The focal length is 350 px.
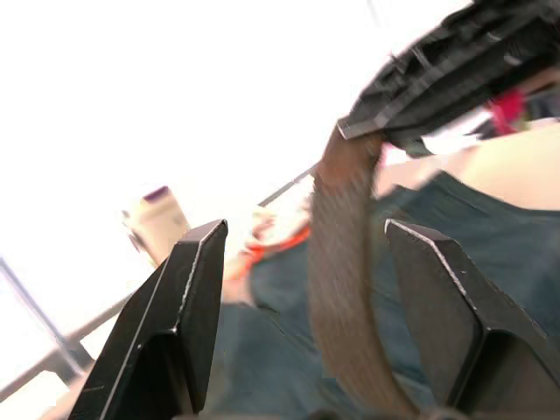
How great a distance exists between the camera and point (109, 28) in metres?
0.771

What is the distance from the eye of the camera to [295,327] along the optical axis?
32.7 cm

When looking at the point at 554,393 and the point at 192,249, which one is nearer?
the point at 554,393

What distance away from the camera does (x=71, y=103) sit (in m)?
0.721

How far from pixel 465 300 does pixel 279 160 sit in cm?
91.0

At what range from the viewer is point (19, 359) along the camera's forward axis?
0.567 metres

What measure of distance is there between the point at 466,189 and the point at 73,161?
71.7cm

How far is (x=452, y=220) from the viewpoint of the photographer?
1.214 ft

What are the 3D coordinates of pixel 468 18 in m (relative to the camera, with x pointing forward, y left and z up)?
(0.118, -0.066, 0.067)

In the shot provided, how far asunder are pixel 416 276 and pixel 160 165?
78.6 cm

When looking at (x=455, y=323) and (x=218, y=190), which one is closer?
(x=455, y=323)

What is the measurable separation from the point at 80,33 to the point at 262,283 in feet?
2.286

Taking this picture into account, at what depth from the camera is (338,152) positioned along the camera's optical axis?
14.0 cm

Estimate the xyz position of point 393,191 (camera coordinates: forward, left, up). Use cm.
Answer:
(53.4, -17.6, 3.0)

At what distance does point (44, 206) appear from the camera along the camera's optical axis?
0.654 m

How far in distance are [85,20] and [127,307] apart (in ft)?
2.945

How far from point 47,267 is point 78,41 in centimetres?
48.4

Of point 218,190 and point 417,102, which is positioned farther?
point 218,190

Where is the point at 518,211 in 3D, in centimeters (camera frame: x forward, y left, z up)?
(33.3, -23.5, -0.1)

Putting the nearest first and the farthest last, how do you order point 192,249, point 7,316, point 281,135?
point 192,249 → point 7,316 → point 281,135

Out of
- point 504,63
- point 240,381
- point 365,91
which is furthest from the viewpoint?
point 240,381

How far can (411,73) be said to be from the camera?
0.415 ft

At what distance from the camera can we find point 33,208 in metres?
0.643
